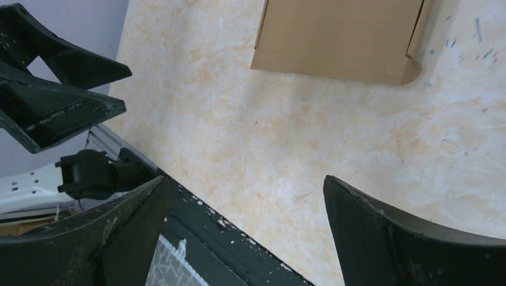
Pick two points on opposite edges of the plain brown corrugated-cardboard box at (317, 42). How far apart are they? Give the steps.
True span ≈ 20.0 cm
Endpoints: (256, 42), (420, 42)
Span in pixels = 420 - 256 = 164 px
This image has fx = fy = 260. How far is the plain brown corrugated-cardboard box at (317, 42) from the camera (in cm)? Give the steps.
Distance = focal length * true span / span in pixels = 260 * 20.0 / 164 = 31.7 cm
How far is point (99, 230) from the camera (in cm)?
7.9
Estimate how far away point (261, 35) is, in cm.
36.1
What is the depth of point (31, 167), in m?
0.681
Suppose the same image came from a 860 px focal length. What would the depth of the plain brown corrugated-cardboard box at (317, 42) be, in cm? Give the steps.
Distance = focal length * true span / span in pixels = 860 * 20.0 / 164 = 104.9 cm
